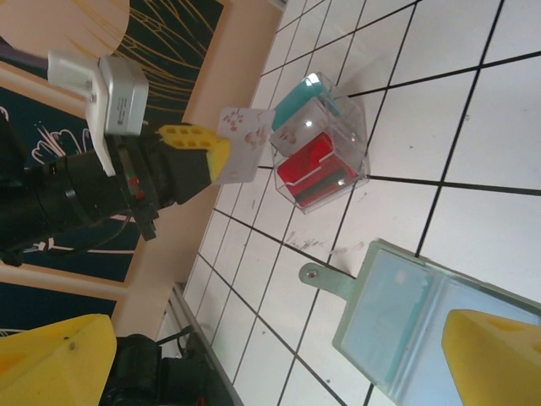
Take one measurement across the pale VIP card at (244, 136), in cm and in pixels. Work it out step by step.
Real size ≈ 7.1 cm
Edges: (243, 181), (246, 108)
Size in the image = √((246 − 243)² + (181 − 108)²) = 73 px
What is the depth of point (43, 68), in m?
0.615
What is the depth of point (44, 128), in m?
0.626
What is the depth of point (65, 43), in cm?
62.4
